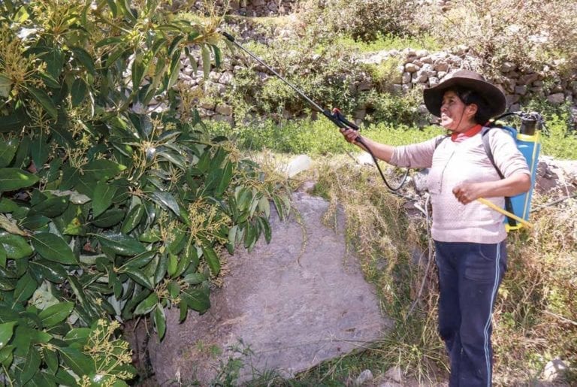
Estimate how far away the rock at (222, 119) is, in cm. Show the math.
Endpoints: (212, 116), (235, 123)
True span ≈ 35.1 cm
Span in pixels = √((235 − 212)² + (123 − 116)²) = 24 px
Focal length ≈ 490 px
Depth = focal length × true span / span in pixels = 490 × 35.1 / 24 = 716.6 cm
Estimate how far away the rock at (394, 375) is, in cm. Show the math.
Endpoints: (385, 374), (402, 374)
True span ≈ 11.1 cm
Span in pixels = 402 − 385 = 17 px
Depth = focal length × true span / span in pixels = 490 × 11.1 / 17 = 319.9 cm
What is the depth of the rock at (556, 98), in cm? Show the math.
Endpoints: (547, 100), (565, 97)
True span ≈ 28.0 cm
Span in pixels = √((565 − 547)² + (100 − 97)²) = 18 px
Depth = focal length × true span / span in pixels = 490 × 28.0 / 18 = 762.2 cm
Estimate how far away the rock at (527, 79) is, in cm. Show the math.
Endpoints: (517, 81), (538, 76)
True span ≈ 34.2 cm
Span in pixels = √((538 − 517)² + (81 − 76)²) = 22 px
Depth = focal length × true span / span in pixels = 490 × 34.2 / 22 = 761.7 cm
